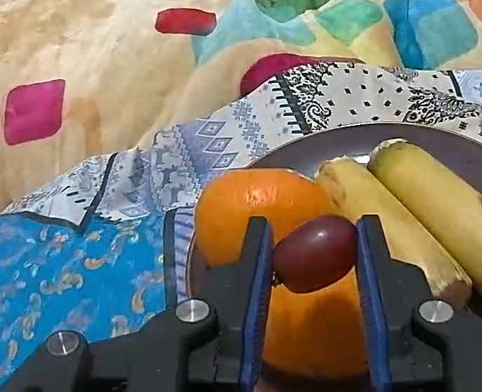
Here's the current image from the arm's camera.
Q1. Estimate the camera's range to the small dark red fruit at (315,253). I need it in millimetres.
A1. About 116 mm.

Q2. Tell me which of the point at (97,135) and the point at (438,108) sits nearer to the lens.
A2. The point at (438,108).

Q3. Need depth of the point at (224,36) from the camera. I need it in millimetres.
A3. About 452 mm.

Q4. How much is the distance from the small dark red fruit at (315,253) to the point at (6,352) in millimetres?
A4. About 220 mm.

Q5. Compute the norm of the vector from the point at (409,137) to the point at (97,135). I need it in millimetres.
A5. About 328 mm.

